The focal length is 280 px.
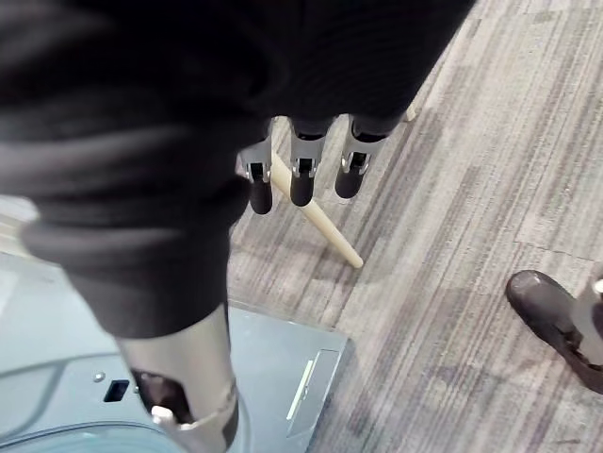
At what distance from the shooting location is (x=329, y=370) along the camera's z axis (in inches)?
19.34

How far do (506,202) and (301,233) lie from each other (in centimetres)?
41.4

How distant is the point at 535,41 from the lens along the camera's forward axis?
1.896 ft

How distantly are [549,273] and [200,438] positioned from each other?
56.5 centimetres

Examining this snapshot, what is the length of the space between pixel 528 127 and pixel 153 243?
703mm

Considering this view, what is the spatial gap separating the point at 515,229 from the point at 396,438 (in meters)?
0.40

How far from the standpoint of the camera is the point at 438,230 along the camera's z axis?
545 mm

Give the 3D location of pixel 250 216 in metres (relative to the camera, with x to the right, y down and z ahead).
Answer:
(-0.126, -0.061, 0.822)

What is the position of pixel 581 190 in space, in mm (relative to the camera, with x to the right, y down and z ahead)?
(470, -78, 454)

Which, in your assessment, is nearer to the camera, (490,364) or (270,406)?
(270,406)

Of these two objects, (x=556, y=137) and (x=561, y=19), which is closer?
(x=556, y=137)

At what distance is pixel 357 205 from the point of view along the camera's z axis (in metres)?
0.65

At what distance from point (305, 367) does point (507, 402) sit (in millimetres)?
299

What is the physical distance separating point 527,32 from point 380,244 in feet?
1.83

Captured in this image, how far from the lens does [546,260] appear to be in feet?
1.47

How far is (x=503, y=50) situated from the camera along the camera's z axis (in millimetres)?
607

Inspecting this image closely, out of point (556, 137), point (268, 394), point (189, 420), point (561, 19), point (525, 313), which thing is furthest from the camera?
point (561, 19)

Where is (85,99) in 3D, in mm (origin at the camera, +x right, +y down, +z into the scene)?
(-26, -17, 35)

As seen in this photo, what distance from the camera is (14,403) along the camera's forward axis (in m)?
0.16

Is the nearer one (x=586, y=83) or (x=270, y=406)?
(x=270, y=406)

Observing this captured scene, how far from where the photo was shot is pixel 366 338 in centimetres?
54.0

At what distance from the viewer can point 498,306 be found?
457 millimetres

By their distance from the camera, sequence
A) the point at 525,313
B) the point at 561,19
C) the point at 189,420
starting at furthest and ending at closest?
the point at 561,19 → the point at 525,313 → the point at 189,420
